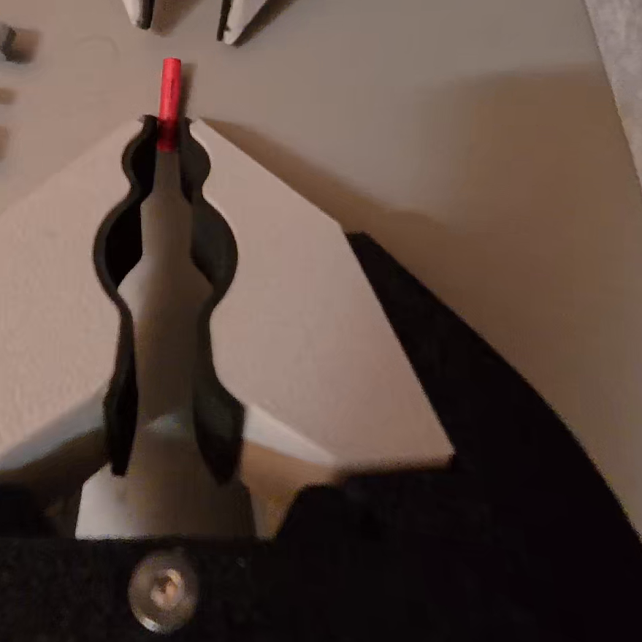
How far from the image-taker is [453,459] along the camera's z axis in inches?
2.96

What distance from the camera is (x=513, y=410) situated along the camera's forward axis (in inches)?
3.20

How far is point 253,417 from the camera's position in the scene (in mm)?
73

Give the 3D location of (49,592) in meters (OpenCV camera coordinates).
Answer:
(-0.023, 0.023, 0.052)

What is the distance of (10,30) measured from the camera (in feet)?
0.421

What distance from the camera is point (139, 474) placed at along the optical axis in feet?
0.474

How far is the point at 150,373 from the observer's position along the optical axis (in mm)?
144

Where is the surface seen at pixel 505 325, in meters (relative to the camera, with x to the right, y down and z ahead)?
(0.038, -0.001, 0.148)

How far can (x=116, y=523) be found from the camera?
0.145 metres

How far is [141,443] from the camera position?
145mm

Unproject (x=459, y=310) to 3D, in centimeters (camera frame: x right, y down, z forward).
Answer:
(2.9, -0.4, 14.8)

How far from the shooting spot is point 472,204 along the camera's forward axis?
0.484 ft
